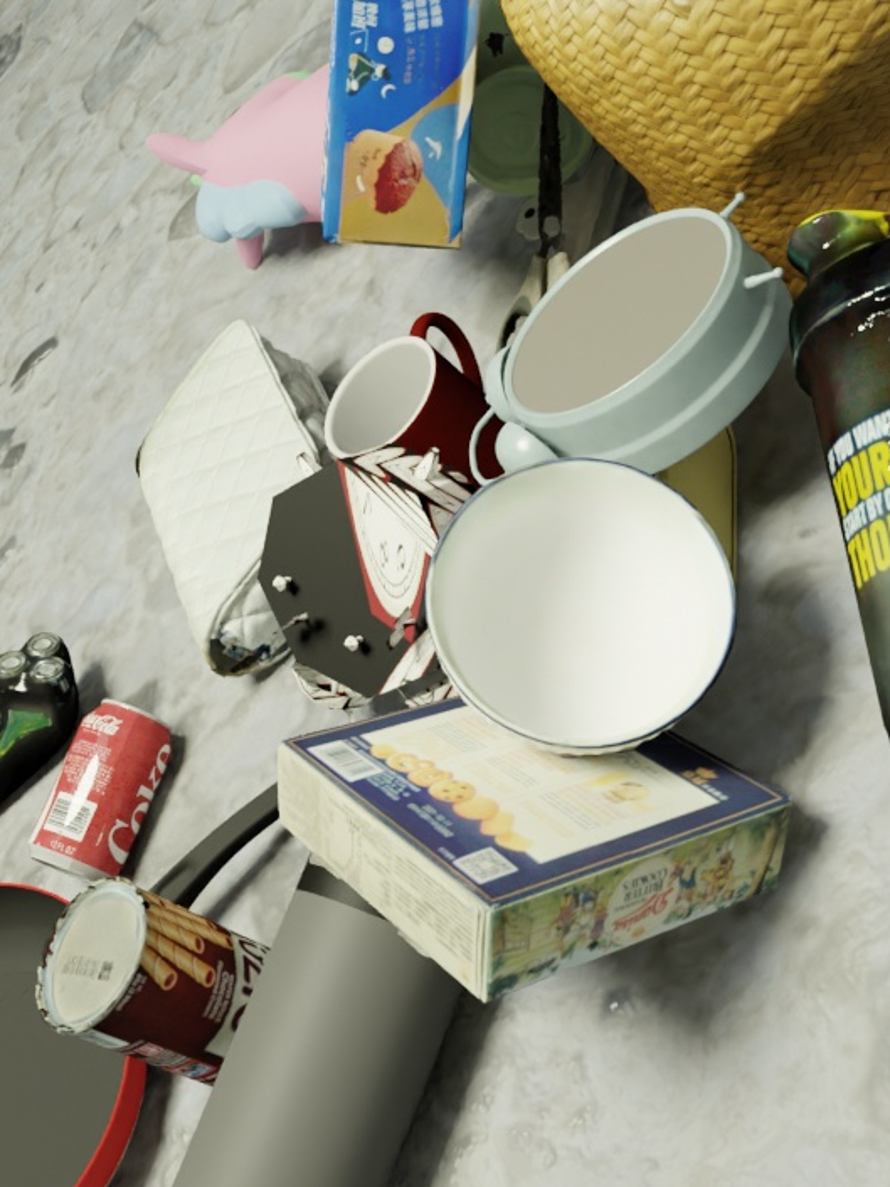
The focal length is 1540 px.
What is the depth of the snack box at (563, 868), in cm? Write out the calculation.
Edges: (276, 800), (777, 881)
Real size ≈ 19.7 cm
Apparent size = √((777 - 276)² + (881 - 800)²) = 508 px
Distance from the camera = focal length · real size / apparent size = 1540 · 19.7 / 508 = 59.7 cm
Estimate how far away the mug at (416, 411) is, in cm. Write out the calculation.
Edges: (447, 315), (447, 474)
Real size ≈ 8.2 cm
Apparent size = 474 - 315 = 159 px
Distance from the camera = focal length · real size / apparent size = 1540 · 8.2 / 159 = 79.4 cm
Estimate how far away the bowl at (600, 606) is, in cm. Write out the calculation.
Edges: (427, 602), (736, 602)
Real size ≈ 12.3 cm
Apparent size = 736 - 427 = 309 px
Distance from the camera = focal length · real size / apparent size = 1540 · 12.3 / 309 = 61.3 cm
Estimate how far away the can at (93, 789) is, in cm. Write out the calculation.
Edges: (136, 707), (69, 873)
Real size ≈ 10.0 cm
Apparent size = √((136 - 69)² + (873 - 707)²) = 179 px
Distance from the camera = focal length · real size / apparent size = 1540 · 10.0 / 179 = 86.0 cm
